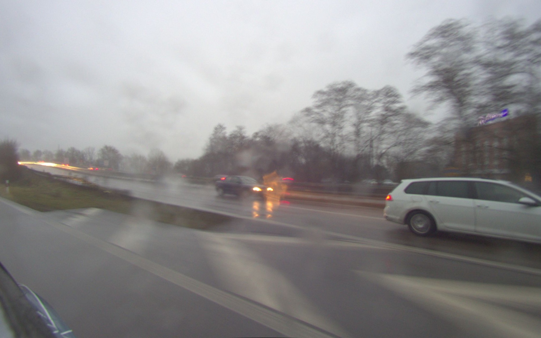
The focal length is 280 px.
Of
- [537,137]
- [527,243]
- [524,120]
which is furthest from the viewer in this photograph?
[537,137]

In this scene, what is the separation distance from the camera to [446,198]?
644 centimetres

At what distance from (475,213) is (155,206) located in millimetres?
12065

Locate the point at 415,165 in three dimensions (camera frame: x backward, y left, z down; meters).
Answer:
(-38.73, -20.52, -0.35)

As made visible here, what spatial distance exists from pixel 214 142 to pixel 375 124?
41676mm

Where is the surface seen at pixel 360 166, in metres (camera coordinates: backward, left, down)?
(-8.09, -2.72, -0.05)

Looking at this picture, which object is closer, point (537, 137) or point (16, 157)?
point (537, 137)

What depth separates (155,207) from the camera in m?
12.6

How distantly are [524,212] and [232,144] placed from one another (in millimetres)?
65025

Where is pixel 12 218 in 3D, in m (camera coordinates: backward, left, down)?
(-10.54, 9.50, 1.85)

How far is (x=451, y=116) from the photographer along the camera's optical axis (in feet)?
95.5

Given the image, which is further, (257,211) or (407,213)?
(257,211)

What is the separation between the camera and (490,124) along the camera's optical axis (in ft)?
93.2

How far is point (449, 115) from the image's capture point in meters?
29.2

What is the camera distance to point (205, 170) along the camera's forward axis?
238ft

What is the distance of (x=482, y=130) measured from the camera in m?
26.8

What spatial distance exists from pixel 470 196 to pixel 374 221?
2241mm

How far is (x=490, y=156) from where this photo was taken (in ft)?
85.8

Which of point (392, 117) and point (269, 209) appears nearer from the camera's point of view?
point (269, 209)

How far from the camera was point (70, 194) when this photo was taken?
71.6ft

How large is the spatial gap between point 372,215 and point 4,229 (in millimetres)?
10654

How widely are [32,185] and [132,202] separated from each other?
108 ft

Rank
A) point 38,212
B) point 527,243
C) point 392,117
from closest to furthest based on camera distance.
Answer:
point 527,243, point 38,212, point 392,117
